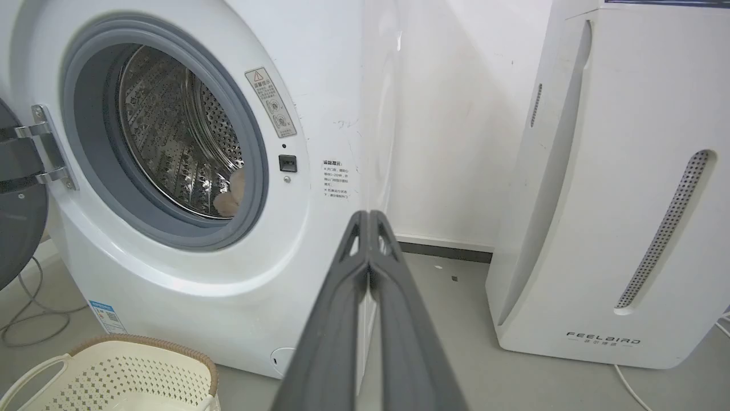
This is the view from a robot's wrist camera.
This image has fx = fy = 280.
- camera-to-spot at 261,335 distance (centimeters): 50.0
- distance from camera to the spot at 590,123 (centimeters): 39.2
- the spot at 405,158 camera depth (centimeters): 84.1
